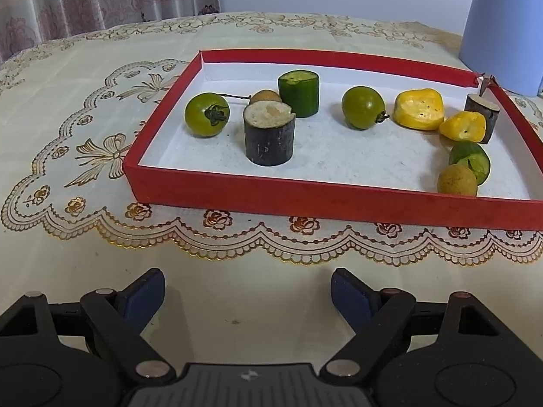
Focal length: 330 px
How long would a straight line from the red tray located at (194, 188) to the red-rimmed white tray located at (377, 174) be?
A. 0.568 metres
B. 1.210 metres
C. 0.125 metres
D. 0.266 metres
C. 0.125 metres

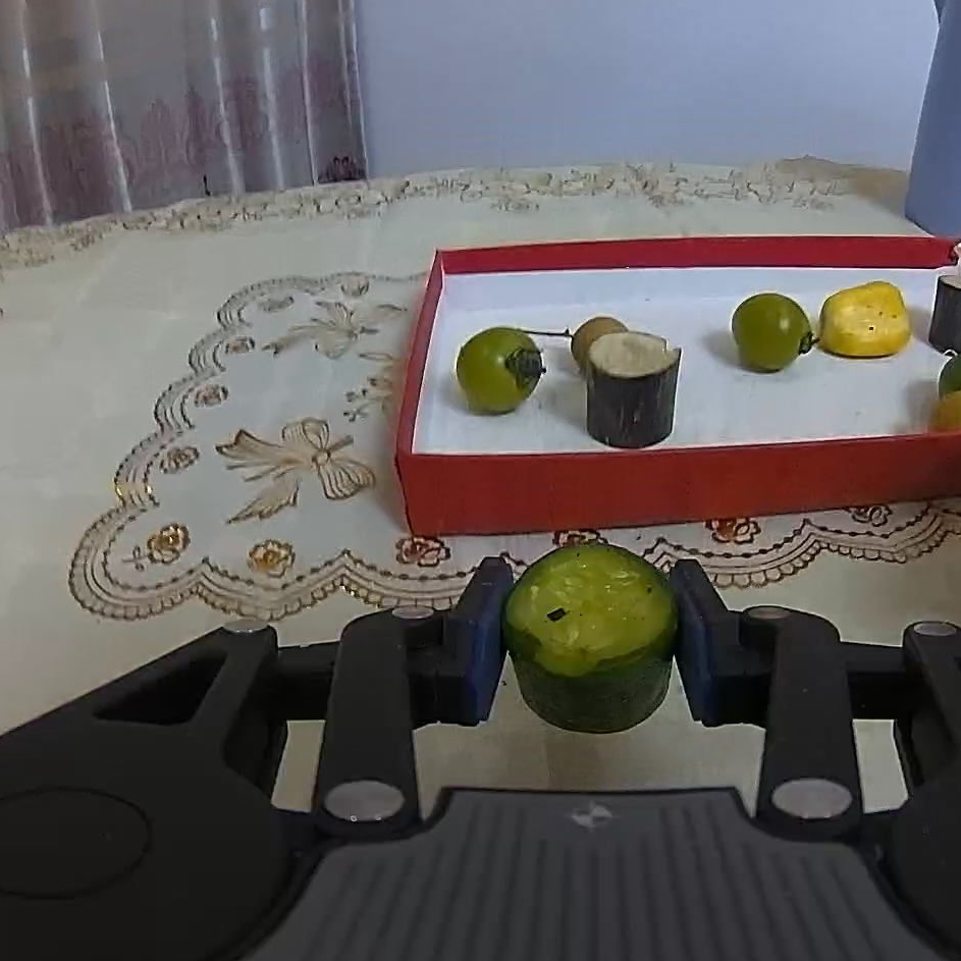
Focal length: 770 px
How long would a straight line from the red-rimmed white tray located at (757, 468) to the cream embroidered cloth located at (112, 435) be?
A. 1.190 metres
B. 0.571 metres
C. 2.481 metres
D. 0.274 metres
D. 0.274 metres

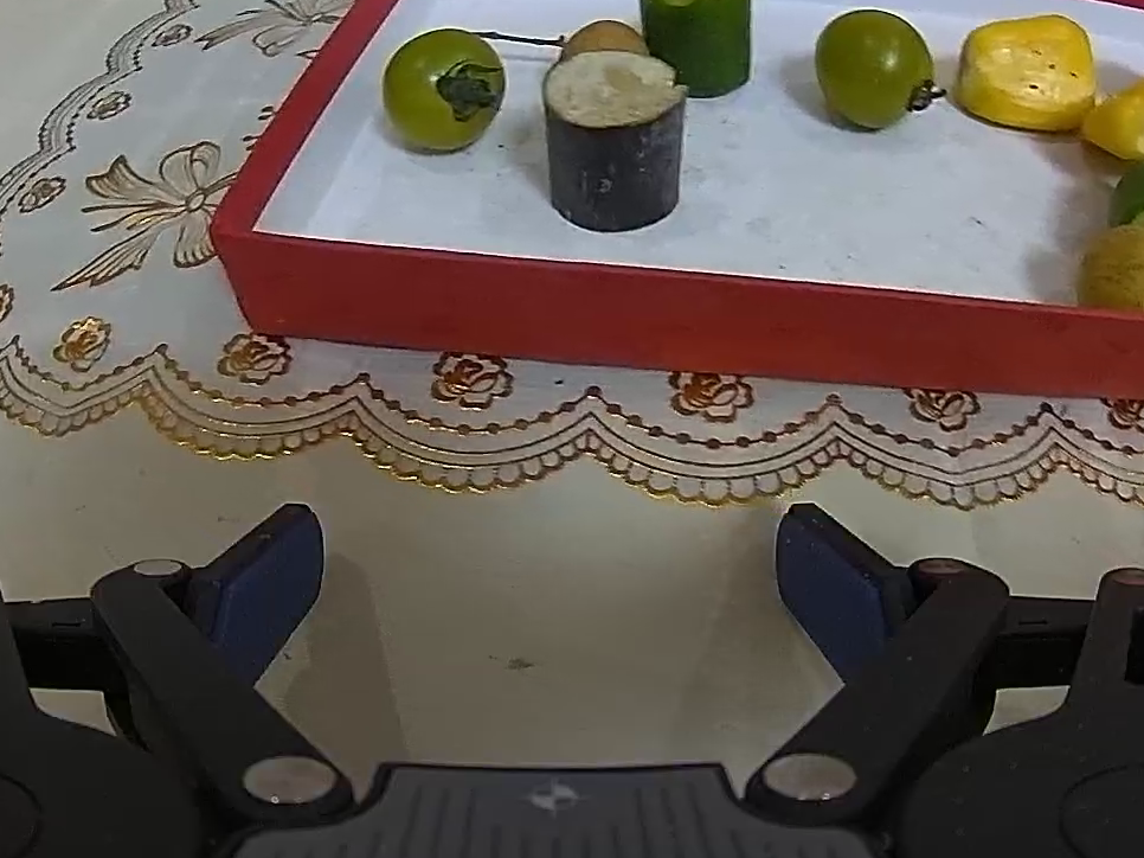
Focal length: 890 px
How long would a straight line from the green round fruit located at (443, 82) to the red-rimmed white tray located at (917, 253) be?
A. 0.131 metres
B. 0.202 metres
A. 0.131 metres

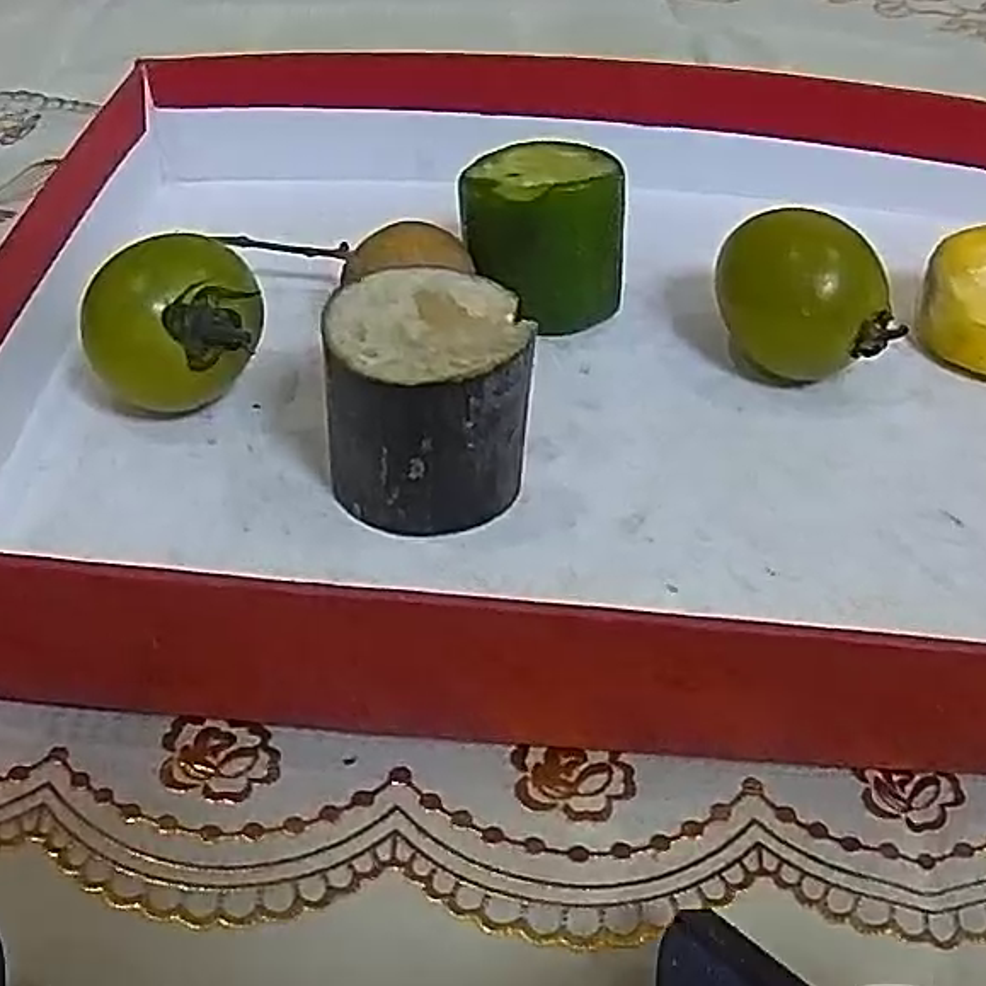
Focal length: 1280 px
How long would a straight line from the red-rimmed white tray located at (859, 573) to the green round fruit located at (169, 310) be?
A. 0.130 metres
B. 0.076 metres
A. 0.130 metres

